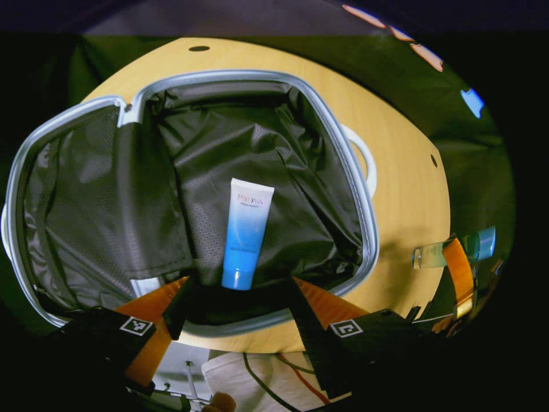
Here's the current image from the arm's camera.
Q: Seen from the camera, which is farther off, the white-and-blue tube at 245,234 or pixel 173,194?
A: white-and-blue tube at 245,234
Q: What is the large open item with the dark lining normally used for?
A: Carrying belongings when travelling.
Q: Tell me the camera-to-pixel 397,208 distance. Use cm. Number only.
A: 32.7
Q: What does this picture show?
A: A white-and-blue tube lies in an open suitcase with a dark lining on a light wooden table, with the orange fingers of a gripper in front.
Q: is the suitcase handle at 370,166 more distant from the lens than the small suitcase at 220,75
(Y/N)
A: Y
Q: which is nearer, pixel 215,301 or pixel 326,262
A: pixel 215,301
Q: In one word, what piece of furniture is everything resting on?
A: Table
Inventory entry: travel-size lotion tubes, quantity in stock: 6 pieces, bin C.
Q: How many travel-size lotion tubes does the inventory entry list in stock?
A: The entry lists 6 pieces in stock.
